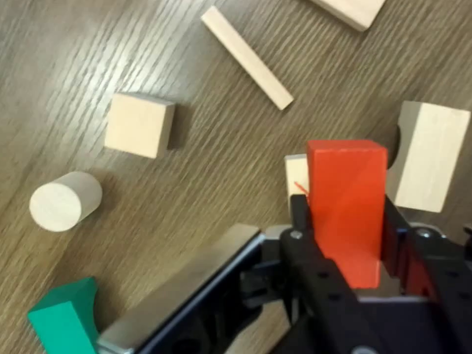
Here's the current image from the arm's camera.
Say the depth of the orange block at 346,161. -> ~0.149 m
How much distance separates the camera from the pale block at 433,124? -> ~0.206 m
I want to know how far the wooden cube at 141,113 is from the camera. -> ~0.197 m
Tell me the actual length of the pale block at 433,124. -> ~0.061 m
